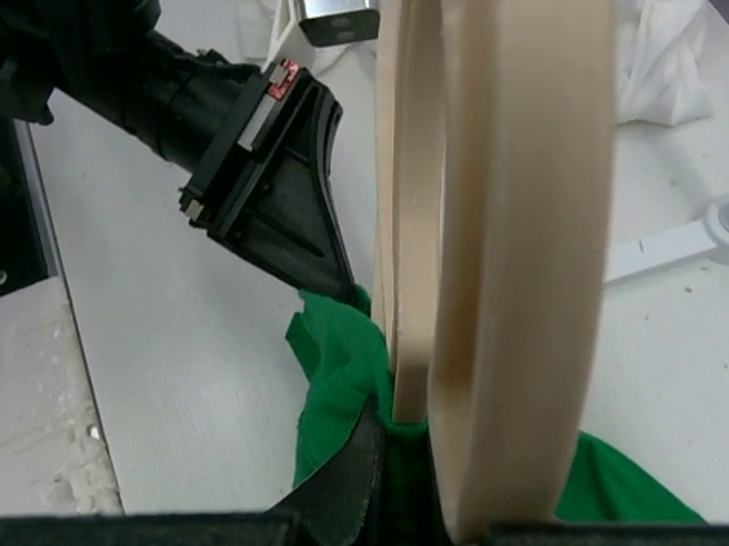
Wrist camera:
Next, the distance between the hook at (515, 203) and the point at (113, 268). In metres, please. 0.548 metres
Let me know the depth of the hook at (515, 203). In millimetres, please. 51 millimetres
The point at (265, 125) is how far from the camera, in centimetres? 31.0 centimetres
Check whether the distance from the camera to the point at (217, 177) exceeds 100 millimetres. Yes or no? yes
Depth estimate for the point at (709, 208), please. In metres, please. 0.503 metres
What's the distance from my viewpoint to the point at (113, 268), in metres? 0.548 metres
